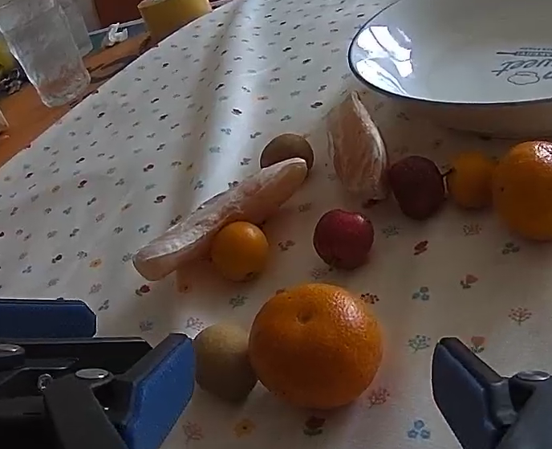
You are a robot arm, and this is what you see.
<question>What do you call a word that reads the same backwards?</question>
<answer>A palindrome</answer>
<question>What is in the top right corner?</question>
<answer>It is a white bowl with a dark rim and some lettering inside.</answer>
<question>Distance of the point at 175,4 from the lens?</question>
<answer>Maybe 638 mm.</answer>
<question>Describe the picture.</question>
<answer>Various fruits and peeled citrus segments lie on a patterned tablecloth near a dish, with gripper fingers at the bottom edge.</answer>
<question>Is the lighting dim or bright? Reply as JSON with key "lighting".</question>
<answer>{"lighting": "dim"}</answer>
